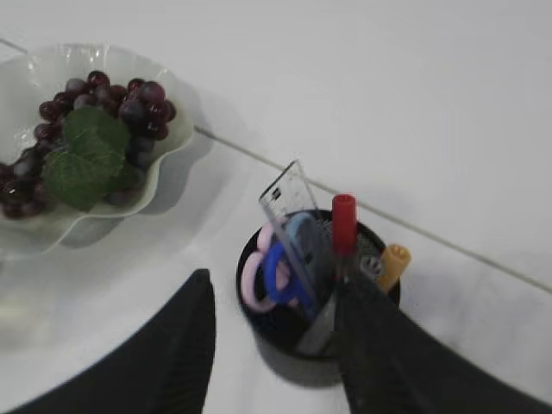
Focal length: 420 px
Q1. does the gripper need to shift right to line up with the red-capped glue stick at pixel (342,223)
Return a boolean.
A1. true

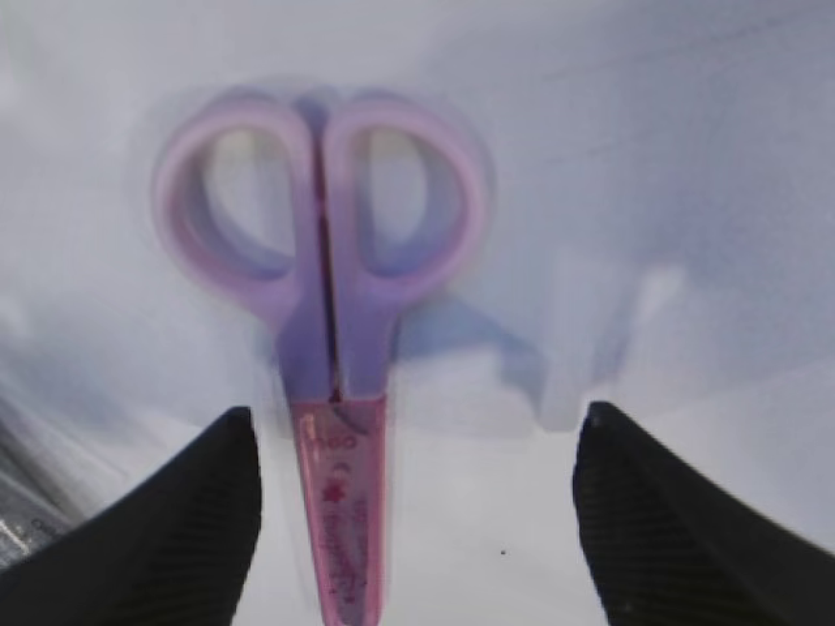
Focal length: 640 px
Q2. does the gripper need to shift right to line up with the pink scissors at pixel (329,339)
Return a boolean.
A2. false

